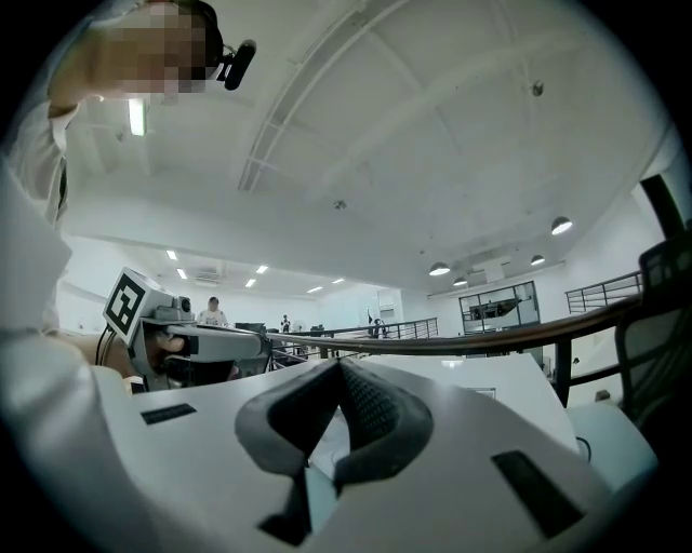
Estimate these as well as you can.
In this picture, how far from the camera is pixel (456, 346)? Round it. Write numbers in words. two feet
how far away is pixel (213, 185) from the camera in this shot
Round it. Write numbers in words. seven feet
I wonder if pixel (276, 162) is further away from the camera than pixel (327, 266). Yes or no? no
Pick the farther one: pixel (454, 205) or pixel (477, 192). pixel (454, 205)
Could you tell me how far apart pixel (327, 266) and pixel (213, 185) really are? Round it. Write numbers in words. eight feet
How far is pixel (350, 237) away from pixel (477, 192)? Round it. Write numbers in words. ten feet
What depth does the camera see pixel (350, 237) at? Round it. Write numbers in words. twelve feet
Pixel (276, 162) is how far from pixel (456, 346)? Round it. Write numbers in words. ten feet
